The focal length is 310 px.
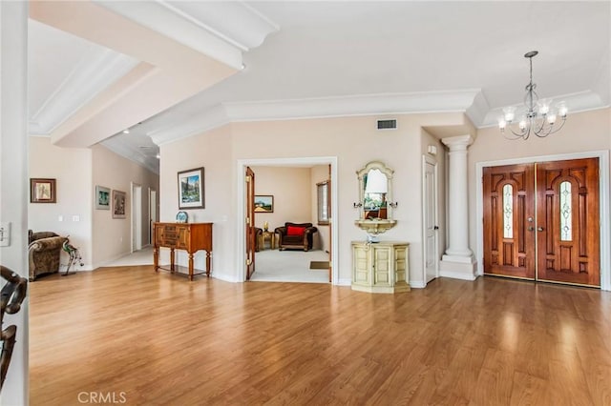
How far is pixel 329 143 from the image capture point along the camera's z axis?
4.96m

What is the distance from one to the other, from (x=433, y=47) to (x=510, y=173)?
127 inches

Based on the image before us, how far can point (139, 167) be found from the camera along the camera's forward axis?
8953 millimetres

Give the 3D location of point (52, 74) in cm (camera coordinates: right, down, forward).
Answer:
(-316, -160, 393)

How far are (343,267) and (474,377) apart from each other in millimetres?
2742

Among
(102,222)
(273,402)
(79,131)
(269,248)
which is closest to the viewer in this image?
(273,402)

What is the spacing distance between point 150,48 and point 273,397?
277 cm

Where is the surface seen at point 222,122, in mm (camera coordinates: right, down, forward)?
(-1385, -1353, 5281)

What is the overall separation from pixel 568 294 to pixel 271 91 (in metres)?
4.98

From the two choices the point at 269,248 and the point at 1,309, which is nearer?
the point at 1,309

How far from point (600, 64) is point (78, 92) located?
264 inches

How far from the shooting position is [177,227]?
5.39 m

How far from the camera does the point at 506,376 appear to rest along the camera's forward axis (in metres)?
2.21

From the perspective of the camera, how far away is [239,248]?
5074mm

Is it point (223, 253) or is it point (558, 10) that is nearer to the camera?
point (558, 10)

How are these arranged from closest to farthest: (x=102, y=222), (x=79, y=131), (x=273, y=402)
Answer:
(x=273, y=402)
(x=79, y=131)
(x=102, y=222)

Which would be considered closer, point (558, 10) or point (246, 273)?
point (558, 10)

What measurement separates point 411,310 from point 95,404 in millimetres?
3065

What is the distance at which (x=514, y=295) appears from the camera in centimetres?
429

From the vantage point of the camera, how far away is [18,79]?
5.25 feet

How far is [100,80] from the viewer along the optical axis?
391 centimetres

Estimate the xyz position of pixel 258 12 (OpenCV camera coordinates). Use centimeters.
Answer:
(-40, -161, 266)

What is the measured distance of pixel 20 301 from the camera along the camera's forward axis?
1.36m
